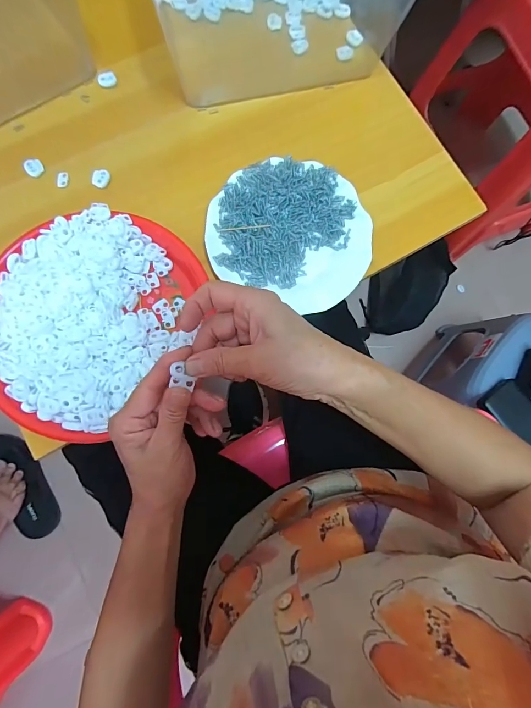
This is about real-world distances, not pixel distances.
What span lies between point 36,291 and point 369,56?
491 millimetres

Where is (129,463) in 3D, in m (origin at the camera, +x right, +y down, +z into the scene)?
(-0.103, 0.083, 0.277)

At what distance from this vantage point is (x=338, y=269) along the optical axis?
0.42 m

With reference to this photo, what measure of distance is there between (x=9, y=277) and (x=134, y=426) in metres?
0.23

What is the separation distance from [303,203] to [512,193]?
53.6cm

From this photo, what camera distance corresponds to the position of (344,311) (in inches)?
20.66

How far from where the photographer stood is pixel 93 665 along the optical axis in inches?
11.61

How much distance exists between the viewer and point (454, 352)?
890mm

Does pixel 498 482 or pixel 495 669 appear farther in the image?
pixel 498 482

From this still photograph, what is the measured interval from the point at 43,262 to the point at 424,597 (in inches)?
16.95

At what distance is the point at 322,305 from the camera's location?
40.8 centimetres

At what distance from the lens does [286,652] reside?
25.2 cm

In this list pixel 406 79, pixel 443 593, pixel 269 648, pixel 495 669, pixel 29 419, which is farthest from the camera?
pixel 406 79

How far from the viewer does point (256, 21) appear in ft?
1.54

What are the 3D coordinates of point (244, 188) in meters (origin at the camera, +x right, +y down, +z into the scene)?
(-0.023, -0.186, 0.411)

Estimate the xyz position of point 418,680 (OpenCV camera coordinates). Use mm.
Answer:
(79, 169, 189)

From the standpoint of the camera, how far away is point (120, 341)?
379 mm

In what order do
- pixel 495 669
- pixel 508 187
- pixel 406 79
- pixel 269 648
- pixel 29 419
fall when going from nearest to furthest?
pixel 495 669, pixel 269 648, pixel 29 419, pixel 508 187, pixel 406 79

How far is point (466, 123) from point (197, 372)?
3.834 feet

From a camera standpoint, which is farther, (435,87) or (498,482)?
(435,87)

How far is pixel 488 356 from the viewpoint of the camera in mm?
637

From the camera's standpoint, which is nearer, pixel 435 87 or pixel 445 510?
pixel 445 510

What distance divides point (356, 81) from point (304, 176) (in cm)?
16.5
